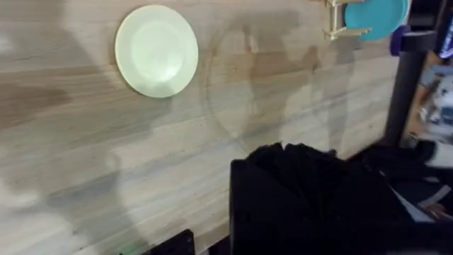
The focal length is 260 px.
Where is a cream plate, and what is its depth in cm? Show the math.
Pixel: (156, 47)
Edges: (115, 51), (197, 51)
Size in pixels = 197 - 115 = 82 px
Actual size: about 11.2 cm
Distance = focal length * actual size / size in pixels = 260 * 11.2 / 82 = 35.5 cm
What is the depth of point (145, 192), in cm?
37.9
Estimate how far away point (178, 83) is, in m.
0.36
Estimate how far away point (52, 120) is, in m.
0.28
